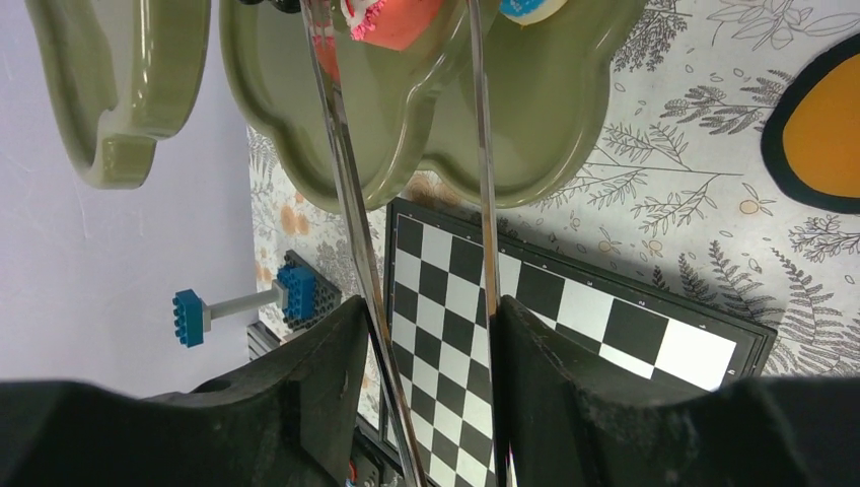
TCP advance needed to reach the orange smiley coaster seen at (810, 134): 10 cm
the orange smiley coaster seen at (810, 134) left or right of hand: right
